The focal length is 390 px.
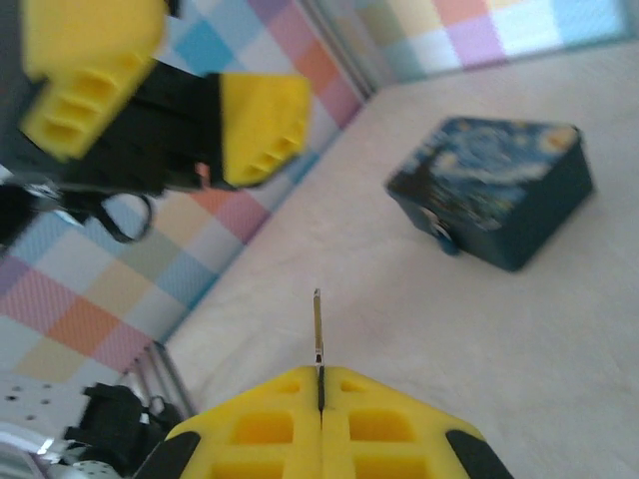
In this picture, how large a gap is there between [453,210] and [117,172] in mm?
303

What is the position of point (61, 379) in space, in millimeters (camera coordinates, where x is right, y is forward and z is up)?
(-458, 702, -251)

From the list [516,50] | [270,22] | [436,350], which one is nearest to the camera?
[436,350]

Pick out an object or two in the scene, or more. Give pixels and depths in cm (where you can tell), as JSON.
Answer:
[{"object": "tin", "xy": [494, 190], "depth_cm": 36.3}, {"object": "padlock", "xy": [440, 237], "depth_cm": 43.3}, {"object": "key", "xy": [317, 321]}]

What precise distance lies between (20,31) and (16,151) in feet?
0.127

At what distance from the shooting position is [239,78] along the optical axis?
0.636 feet

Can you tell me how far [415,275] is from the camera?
0.459 m

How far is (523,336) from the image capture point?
0.338 m

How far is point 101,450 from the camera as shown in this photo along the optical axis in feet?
1.332

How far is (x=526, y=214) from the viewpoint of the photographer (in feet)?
1.132

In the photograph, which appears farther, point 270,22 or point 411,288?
point 270,22

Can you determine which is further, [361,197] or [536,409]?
[361,197]

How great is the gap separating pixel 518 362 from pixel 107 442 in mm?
414

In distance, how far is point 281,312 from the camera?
574 mm

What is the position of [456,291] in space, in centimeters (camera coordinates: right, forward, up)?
(14.9, 41.1, -5.4)

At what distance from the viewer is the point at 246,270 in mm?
720

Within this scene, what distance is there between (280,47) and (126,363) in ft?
2.313

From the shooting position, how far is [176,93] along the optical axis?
20.0cm
